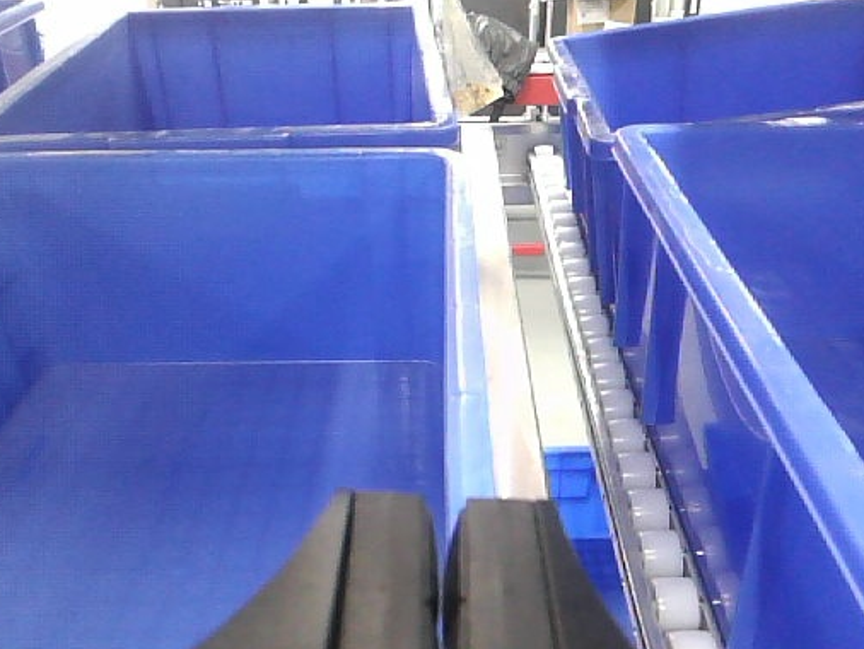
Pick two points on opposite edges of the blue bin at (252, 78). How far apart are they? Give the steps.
Real size ~ 35.7 cm
Endpoints: (19, 84), (443, 74)
Size in the image = sqrt((443 - 19)**2 + (84 - 74)**2) = 424 px
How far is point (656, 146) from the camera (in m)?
0.576
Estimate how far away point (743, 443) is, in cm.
37.2
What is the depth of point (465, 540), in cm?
10.4
